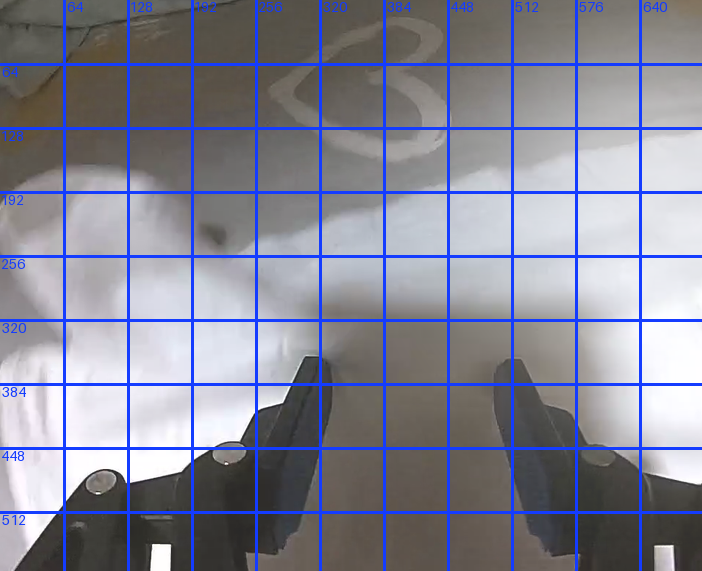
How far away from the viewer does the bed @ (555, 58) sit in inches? 9.3 inches
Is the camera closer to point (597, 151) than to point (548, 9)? yes
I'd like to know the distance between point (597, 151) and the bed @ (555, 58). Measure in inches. 3.7 inches
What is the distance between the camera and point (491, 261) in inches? 6.7 inches
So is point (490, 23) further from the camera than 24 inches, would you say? no
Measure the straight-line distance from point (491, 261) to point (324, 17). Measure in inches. 9.4 inches
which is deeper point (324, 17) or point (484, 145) point (324, 17)
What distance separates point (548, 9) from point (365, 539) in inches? 13.7 inches
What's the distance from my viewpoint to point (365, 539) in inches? 5.1 inches
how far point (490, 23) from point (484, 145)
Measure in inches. 5.0 inches
